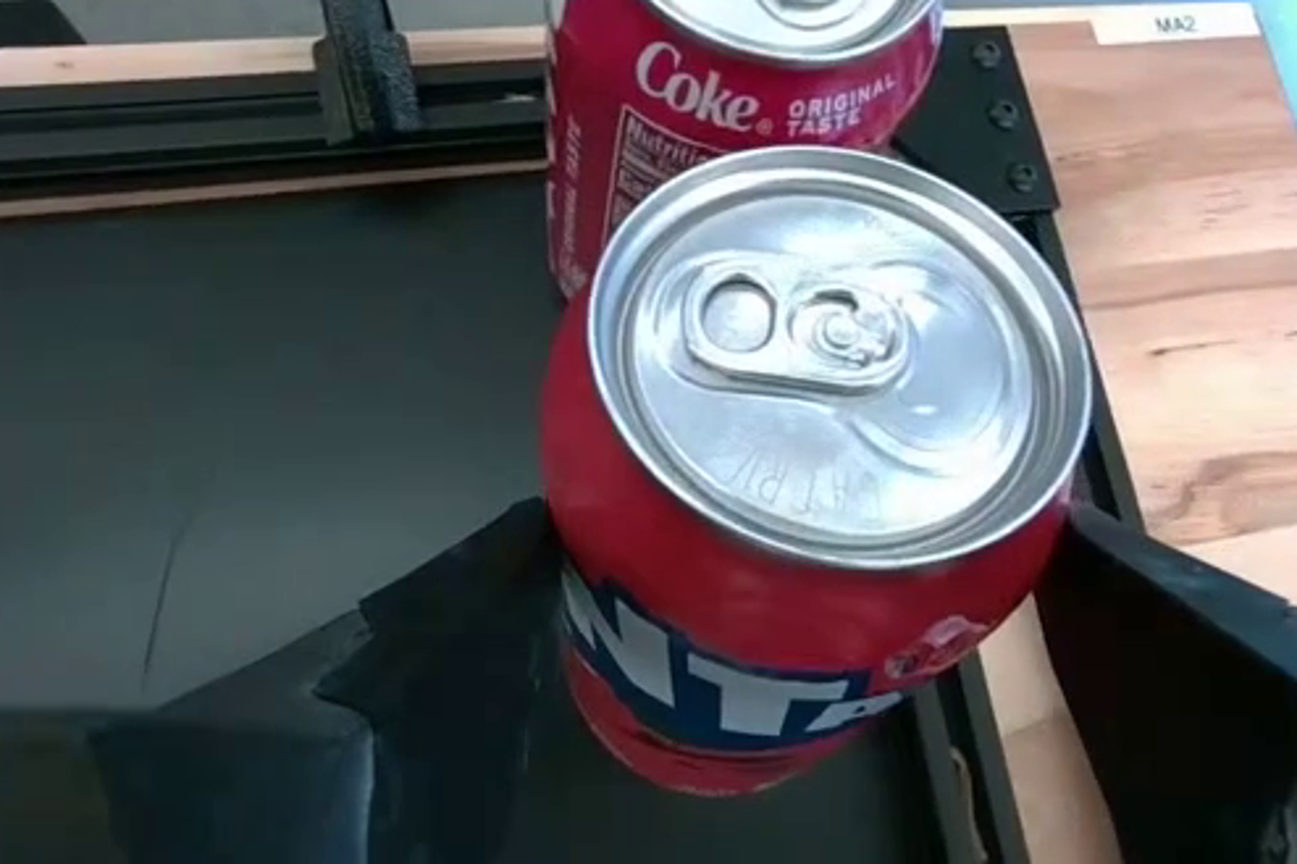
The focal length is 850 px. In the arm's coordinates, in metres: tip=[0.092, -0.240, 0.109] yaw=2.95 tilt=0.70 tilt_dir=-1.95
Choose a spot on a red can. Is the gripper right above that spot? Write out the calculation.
Red can: at (815, 445)
Spot straight below the gripper: (788, 538)
Offset right in the picture ≈ -0.003 m
Offset up in the picture ≈ 0.006 m
Picture right, in the arm's axes = (cos(yaw), sin(yaw)) = (cos(2.95), sin(2.95)) = (-0.982, 0.190)
Picture up, in the arm's axes = (-sin(yaw), cos(yaw)) = (-0.190, -0.982)
Move = offset right × picture right + offset up × picture up = -0.003 × (-0.982, 0.190) + 0.006 × (-0.190, -0.982) = (0.002, -0.006) m
Goal = tip + move = (0.092, -0.240) + (0.002, -0.006) = (0.094, -0.246) m
Length of the move = √(0.002² + (-0.006)²) = 0.006 m
Lined up (within 0.02 m)? 0.006 < 0.02, so yes
